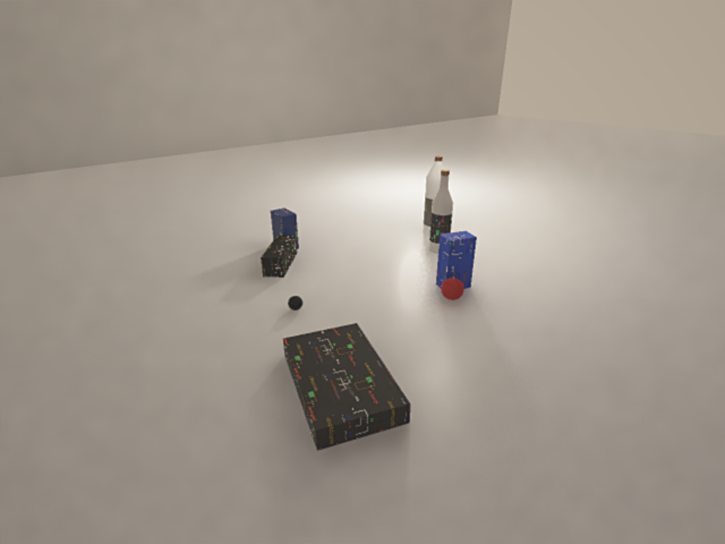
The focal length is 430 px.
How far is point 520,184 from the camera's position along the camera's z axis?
8.111ft

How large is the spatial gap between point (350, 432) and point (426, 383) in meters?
0.229

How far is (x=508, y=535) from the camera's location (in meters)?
0.638

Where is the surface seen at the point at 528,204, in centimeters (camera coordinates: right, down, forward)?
(82.6, -33.5, 211.8)

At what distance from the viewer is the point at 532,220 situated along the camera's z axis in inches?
75.01

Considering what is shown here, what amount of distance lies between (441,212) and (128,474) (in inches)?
46.19

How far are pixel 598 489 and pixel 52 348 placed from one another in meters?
1.232

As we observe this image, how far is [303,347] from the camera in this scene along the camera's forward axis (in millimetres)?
978

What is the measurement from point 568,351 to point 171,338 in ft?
3.277

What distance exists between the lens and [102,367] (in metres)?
0.995

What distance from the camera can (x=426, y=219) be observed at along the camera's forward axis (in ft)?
5.651

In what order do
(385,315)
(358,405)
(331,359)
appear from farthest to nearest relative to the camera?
(385,315), (331,359), (358,405)

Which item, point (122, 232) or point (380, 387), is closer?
point (380, 387)

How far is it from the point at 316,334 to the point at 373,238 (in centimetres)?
76.8

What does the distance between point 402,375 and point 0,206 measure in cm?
230.0

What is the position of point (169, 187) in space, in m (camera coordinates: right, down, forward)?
(-1.110, -0.485, 2.445)

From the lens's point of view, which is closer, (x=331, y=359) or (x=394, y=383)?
(x=394, y=383)

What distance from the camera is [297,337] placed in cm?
101.4

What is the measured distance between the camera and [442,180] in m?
1.483

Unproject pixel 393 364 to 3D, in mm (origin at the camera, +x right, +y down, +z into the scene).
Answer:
(73, 217, 1001)

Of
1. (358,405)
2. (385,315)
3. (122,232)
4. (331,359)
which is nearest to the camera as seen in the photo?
(358,405)

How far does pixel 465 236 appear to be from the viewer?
49.94 inches
